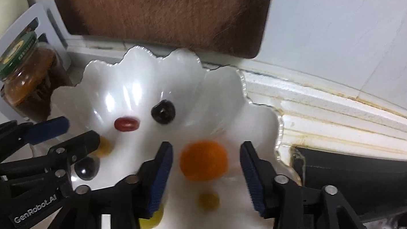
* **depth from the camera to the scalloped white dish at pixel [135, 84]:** 0.21 metres
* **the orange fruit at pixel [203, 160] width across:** 0.05 metres
